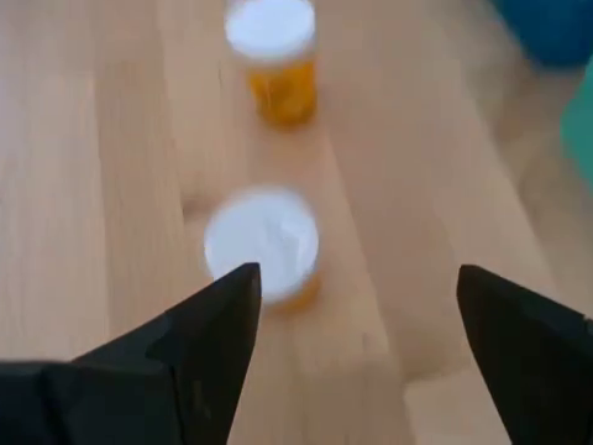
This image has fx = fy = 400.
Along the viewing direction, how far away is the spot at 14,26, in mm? ~305 millimetres
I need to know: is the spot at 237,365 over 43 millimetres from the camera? yes
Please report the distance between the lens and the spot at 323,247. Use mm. ~223 millimetres
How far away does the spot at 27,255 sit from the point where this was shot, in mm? ~240 millimetres
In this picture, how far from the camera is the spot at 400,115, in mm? ~248 millimetres
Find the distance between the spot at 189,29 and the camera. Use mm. ~288 millimetres
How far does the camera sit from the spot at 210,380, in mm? ~78 millimetres
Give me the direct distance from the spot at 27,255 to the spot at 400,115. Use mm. ~236 millimetres
